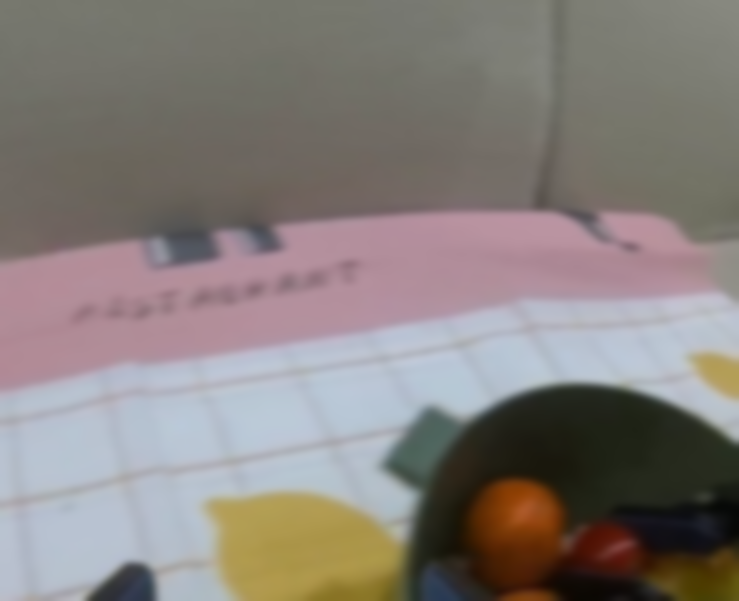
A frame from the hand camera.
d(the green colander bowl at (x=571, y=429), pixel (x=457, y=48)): 31 centimeters.
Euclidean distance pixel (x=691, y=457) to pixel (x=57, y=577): 27 centimeters.
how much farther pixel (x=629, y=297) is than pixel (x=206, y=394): 15 centimeters.
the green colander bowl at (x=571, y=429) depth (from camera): 28 centimeters.
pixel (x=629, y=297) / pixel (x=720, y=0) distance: 34 centimeters.
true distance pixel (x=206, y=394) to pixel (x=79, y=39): 23 centimeters.
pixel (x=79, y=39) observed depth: 38 centimeters.
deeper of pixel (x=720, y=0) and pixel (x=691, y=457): Pixel (x=720, y=0).
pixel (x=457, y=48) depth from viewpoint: 49 centimeters.
